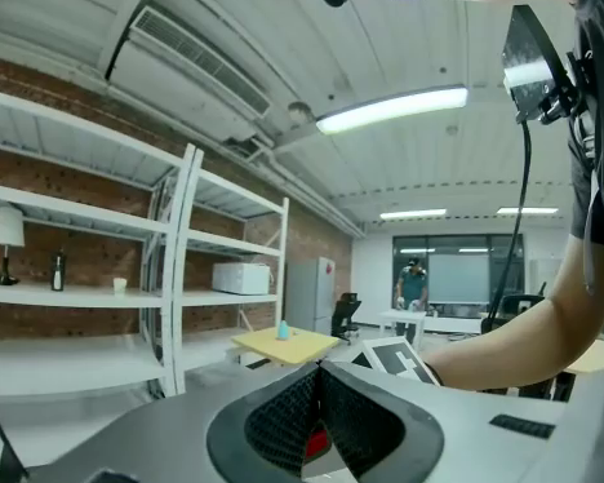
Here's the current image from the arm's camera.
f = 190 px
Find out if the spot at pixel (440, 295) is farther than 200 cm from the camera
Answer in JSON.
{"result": true}
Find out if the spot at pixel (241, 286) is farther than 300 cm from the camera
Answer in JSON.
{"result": false}
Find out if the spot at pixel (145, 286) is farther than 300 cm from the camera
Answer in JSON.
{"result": false}
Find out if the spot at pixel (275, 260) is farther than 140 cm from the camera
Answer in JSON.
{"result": true}
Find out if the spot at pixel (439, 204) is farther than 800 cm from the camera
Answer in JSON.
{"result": false}
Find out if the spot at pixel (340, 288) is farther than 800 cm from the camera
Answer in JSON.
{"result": false}
